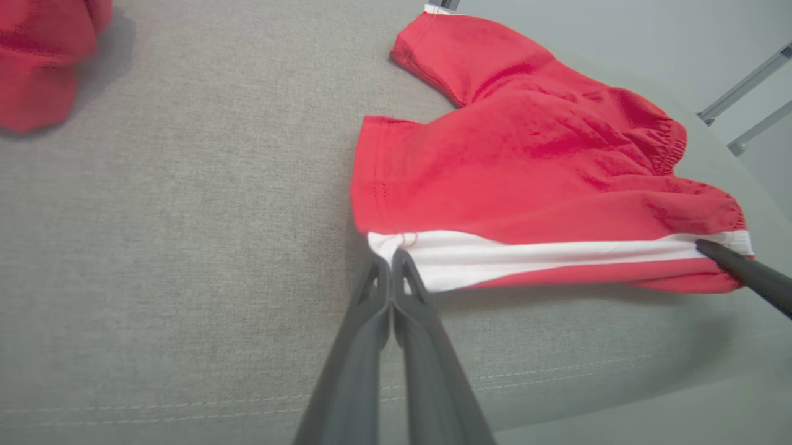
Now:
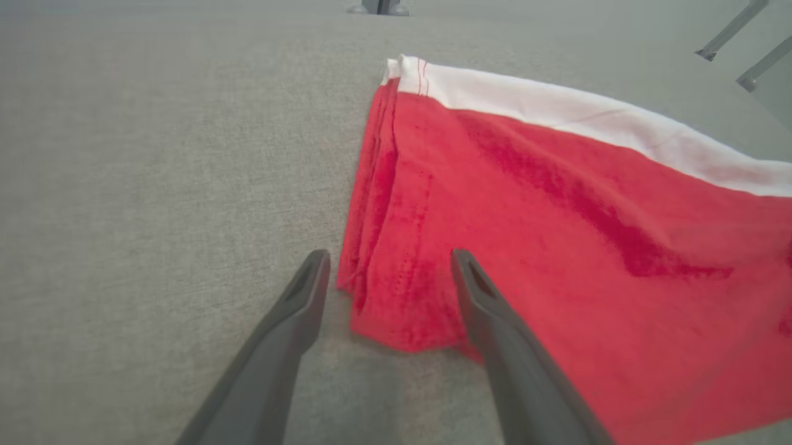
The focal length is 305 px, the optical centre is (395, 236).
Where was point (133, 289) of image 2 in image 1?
[315, 38]
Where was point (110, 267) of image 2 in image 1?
[307, 30]
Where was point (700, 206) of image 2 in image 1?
[580, 96]
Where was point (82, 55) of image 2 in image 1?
out of view
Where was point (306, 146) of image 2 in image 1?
[388, 26]
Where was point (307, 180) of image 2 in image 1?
[386, 35]
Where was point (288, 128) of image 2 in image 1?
[381, 19]
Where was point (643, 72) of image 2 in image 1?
[599, 70]
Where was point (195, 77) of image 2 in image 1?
out of view
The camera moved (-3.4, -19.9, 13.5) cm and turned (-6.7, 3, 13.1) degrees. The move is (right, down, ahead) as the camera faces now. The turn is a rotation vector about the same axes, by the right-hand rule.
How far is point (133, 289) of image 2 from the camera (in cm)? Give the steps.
Match in image 1: (315, 38)
Lens distortion: too large to triangulate
Depth ≈ 10.2 cm
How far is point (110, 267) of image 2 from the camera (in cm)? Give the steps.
Match in image 1: (307, 30)
Lens distortion: too large to triangulate
Depth ≈ 10.4 cm
